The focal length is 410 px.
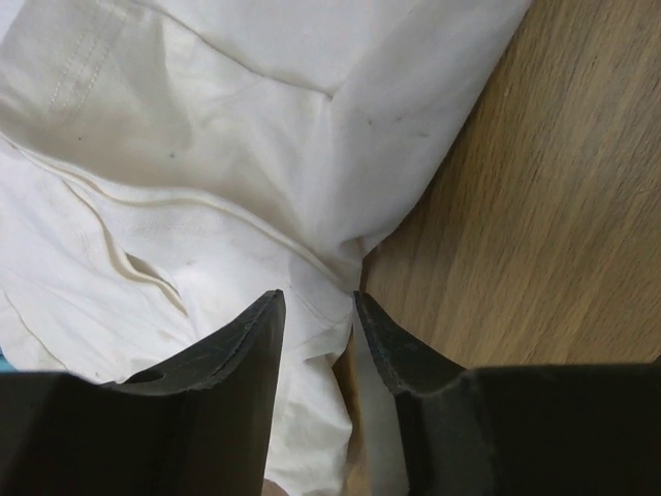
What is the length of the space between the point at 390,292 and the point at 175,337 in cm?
15.3

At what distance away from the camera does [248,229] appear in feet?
0.481

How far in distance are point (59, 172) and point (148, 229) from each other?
32 mm

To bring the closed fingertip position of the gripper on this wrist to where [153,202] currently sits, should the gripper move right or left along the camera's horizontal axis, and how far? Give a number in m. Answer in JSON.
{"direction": "left", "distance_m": 0.052}

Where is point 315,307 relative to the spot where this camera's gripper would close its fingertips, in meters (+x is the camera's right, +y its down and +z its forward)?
(-0.001, 0.005, 0.010)

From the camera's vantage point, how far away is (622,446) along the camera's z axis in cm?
3.0

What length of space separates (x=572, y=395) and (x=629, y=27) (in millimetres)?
99

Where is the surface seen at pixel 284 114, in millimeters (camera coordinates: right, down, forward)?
(-16, -46, 132)

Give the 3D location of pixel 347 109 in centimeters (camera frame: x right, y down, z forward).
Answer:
(0.4, -4.1, 11.4)

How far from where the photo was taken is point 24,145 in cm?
11.6

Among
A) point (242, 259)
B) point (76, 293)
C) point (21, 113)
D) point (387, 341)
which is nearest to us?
point (387, 341)

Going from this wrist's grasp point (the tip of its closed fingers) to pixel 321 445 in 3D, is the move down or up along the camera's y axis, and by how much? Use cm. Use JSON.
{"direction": "down", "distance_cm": 9.6}

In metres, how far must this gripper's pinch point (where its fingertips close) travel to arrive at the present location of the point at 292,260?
0.017

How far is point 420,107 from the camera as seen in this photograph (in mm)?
109

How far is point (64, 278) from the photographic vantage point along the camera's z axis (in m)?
0.254

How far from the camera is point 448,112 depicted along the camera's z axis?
0.109 m

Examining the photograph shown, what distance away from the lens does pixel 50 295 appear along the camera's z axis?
27.5 centimetres

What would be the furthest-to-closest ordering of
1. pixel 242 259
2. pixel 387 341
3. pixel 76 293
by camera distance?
pixel 76 293
pixel 242 259
pixel 387 341

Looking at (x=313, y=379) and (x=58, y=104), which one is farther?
(x=313, y=379)

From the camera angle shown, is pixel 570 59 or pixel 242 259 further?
pixel 242 259

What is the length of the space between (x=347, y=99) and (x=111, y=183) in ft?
0.252

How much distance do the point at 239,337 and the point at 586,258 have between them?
0.359 feet

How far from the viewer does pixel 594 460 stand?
0.030 m

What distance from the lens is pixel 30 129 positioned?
11.8cm

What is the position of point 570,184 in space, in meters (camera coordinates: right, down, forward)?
(0.069, -0.020, 0.116)

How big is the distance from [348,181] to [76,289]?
8.64 inches

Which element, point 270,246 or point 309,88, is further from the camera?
point 270,246
